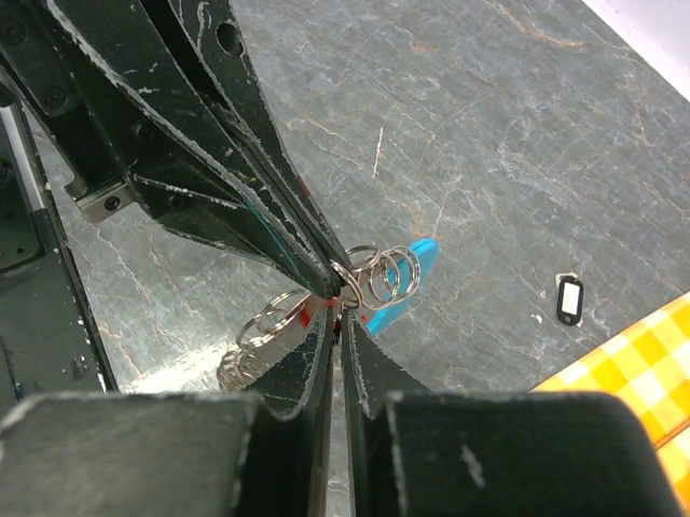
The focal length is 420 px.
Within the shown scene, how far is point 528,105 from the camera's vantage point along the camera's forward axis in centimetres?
49.1

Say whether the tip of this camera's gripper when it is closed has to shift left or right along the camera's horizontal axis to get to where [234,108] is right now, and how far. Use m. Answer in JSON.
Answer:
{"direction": "left", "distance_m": 0.030}

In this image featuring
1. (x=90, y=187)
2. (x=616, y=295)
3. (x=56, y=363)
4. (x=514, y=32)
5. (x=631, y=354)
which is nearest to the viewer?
(x=90, y=187)

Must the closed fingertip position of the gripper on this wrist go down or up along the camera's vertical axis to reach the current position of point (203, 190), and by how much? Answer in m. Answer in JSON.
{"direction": "up", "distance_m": 0.044}

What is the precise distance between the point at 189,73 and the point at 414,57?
0.45 meters

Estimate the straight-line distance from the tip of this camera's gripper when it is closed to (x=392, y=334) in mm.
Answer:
231

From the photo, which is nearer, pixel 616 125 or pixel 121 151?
pixel 121 151

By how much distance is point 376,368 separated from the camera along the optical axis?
95mm

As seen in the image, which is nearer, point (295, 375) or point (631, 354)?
point (295, 375)

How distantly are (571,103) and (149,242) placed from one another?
49.5 cm

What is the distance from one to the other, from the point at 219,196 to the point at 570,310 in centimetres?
36.1

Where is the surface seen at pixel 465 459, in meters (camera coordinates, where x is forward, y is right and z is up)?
(0.035, 0.010, -0.017)

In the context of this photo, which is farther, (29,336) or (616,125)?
(616,125)

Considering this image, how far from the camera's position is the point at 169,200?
16.0cm

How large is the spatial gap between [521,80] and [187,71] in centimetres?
49.2

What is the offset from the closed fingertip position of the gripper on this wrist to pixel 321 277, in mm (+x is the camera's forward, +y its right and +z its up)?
(-18, -5, 15)

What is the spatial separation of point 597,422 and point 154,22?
5.39 inches

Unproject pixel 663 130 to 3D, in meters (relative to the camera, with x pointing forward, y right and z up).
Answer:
(0.490, 0.377, 0.151)

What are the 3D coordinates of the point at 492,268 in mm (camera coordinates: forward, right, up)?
(403, 143, -9)

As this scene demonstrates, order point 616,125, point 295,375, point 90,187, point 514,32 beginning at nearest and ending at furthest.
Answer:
point 295,375 < point 90,187 < point 616,125 < point 514,32

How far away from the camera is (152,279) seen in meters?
0.38

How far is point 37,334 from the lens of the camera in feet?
1.14

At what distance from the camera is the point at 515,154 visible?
46.0 cm

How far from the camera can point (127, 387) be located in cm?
33.8

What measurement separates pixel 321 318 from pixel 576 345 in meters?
0.33

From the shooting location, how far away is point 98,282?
1.216ft

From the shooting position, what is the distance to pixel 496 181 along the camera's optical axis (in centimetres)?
44.4
